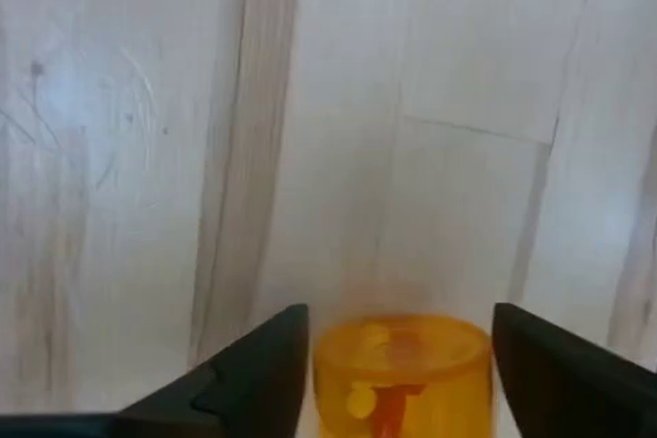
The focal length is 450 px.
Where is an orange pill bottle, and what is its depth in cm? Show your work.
Position in the image: (400, 365)
Opposite edges: (318, 404), (492, 402)
Size in pixels = √((492 - 318)² + (404 - 402)²) = 174 px
Actual size ≈ 4.1 cm
Distance from the camera = focal length · actual size / size in pixels = 450 · 4.1 / 174 = 10.6 cm
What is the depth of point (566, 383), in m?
0.07
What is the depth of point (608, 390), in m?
0.07
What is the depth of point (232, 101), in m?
0.10
